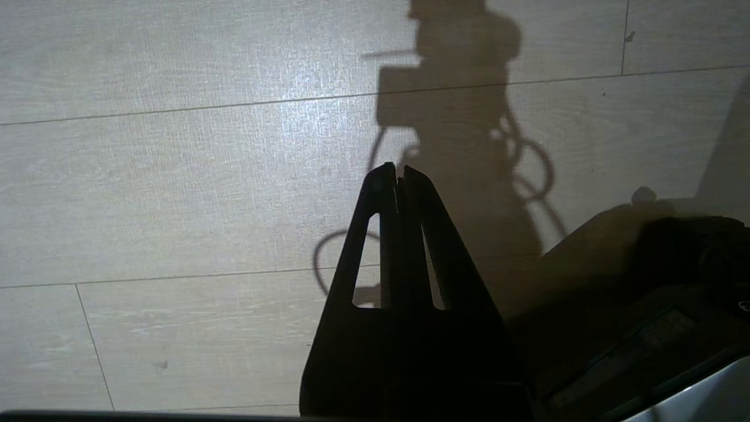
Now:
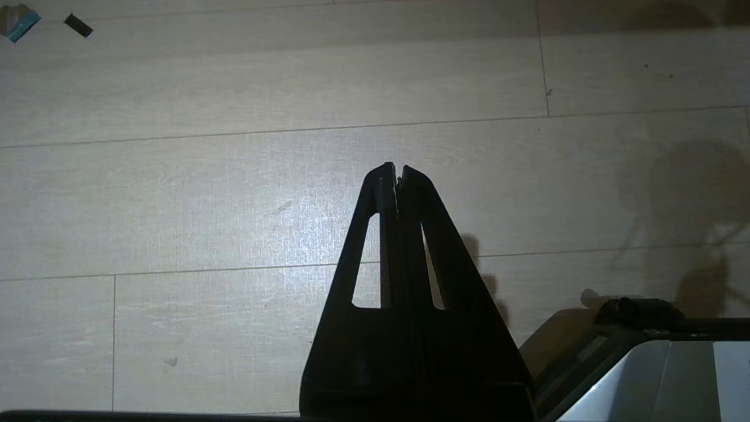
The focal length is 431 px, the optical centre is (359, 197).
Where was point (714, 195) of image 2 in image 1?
out of view
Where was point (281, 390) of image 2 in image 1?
[282, 386]
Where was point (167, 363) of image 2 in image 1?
[157, 366]
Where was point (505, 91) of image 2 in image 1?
[565, 37]
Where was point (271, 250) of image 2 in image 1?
[253, 254]
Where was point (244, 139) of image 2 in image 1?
[198, 117]
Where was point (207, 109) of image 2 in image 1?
[139, 75]
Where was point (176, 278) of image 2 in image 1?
[148, 286]
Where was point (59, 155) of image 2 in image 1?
out of view
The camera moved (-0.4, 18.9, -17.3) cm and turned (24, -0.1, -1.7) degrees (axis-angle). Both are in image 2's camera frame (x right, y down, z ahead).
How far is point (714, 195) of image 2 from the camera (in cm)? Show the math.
In image 1: out of view, so can't triangulate
Depth ≈ 60.3 cm
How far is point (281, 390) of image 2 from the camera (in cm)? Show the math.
In image 1: (282, 386)
Lens distortion: small
Corrected for the turn = (282, 386) rotated by (-24, 0.1, 1.7) degrees = (244, 666)
Parallax in y = 666 - 390 = 276 px
Pixels from centre = 666 - 197 = 469 px
Depth = (focal length × move down - pixels from centre × move ahead) / parallax = (431 × 18.9 - 469 × (-17.3)) / 276 = (8145.9 - (-8113.7)) / 276 = 16259.6 / 276 = 58.9 cm
